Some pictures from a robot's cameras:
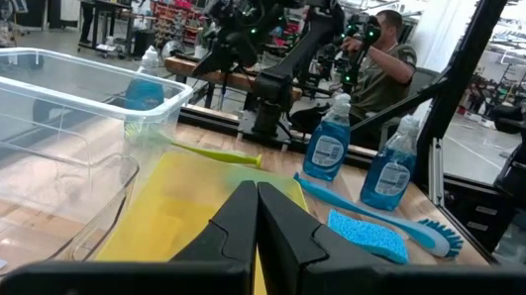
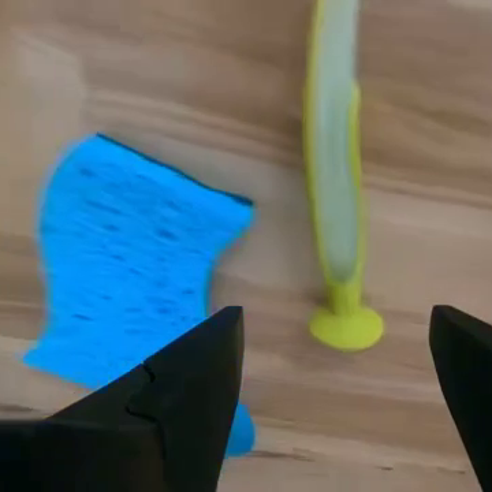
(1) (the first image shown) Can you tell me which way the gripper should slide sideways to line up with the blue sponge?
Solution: right
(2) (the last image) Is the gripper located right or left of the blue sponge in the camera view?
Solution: right
